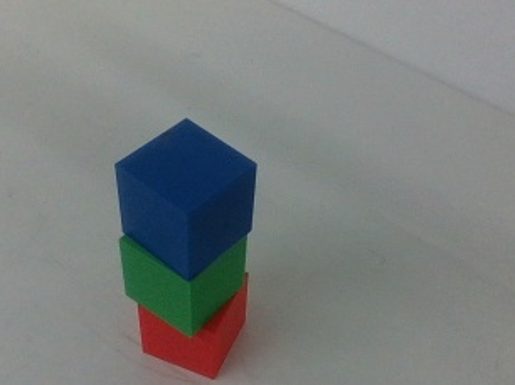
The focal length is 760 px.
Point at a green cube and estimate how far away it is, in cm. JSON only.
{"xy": [182, 300], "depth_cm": 41.1}
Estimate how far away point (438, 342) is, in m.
0.498
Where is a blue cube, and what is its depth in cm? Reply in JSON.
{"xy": [185, 179], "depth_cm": 36.1}
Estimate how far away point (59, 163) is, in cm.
57.5
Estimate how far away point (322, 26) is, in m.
0.699
